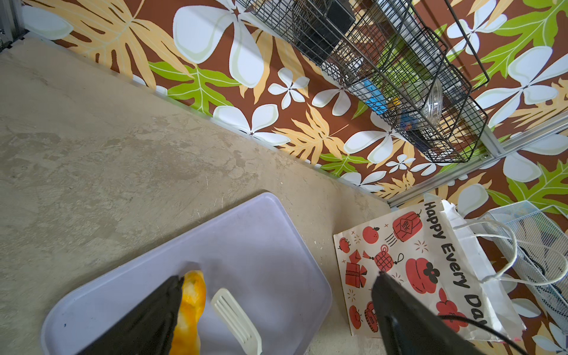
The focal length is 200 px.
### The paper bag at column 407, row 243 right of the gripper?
yes

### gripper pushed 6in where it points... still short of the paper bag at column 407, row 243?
yes

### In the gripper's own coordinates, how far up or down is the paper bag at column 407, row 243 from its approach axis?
7.7in down

